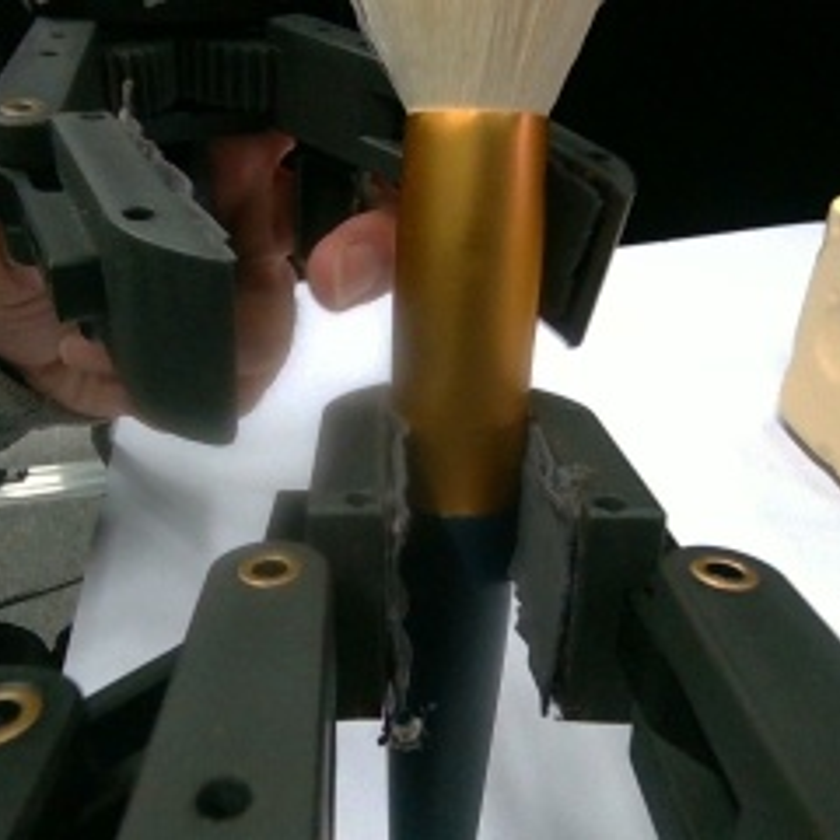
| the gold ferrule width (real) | 0.015 meters |
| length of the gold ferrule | 0.042 meters |
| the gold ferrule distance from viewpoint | 0.078 meters |
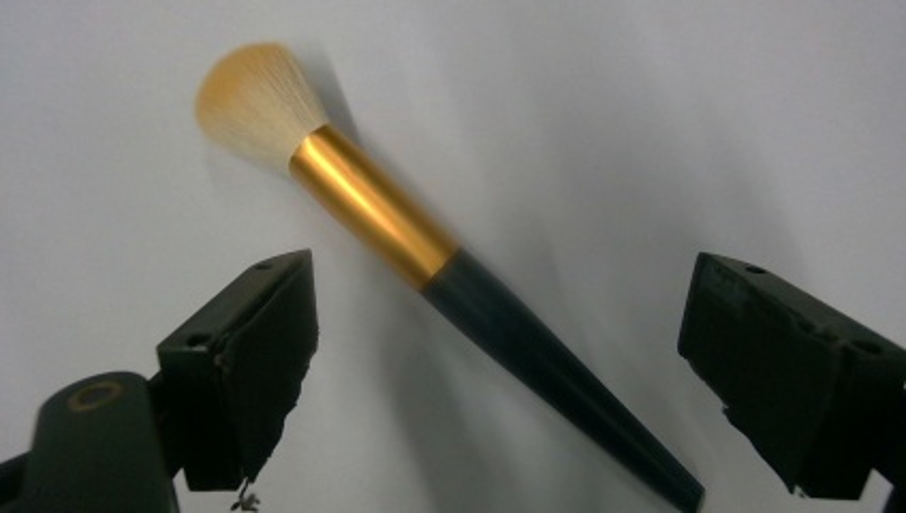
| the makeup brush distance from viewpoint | 0.120 meters |
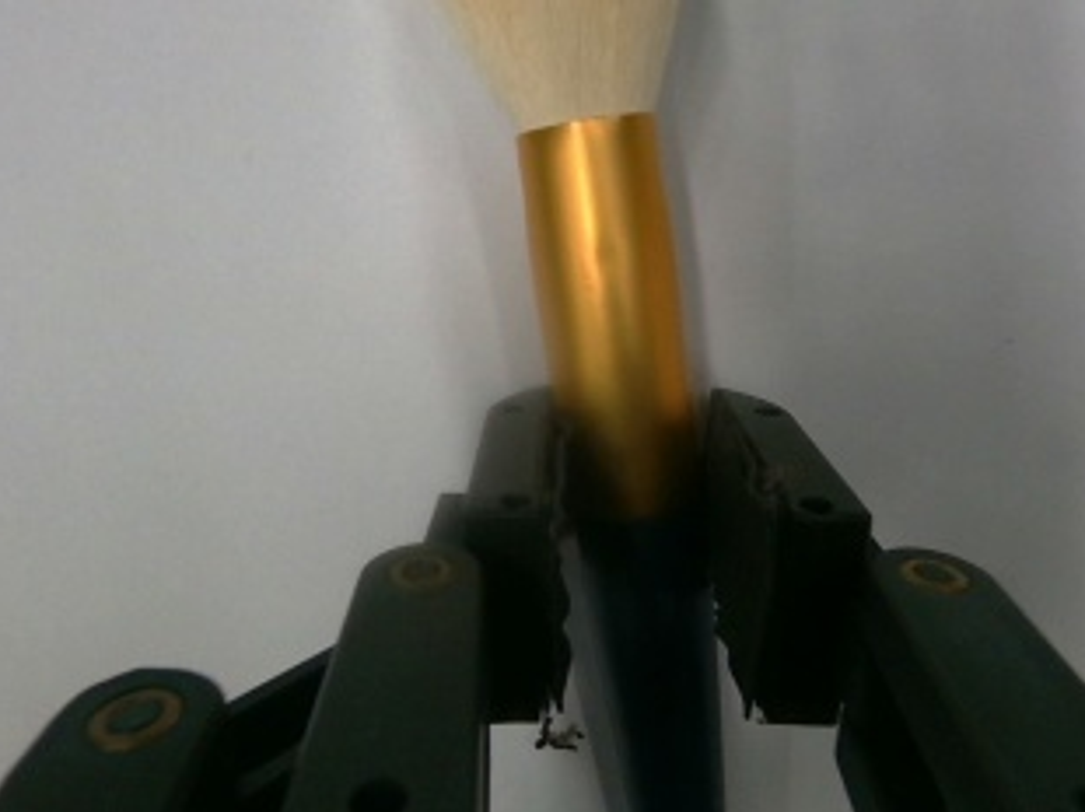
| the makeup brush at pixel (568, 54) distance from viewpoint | 0.076 meters |
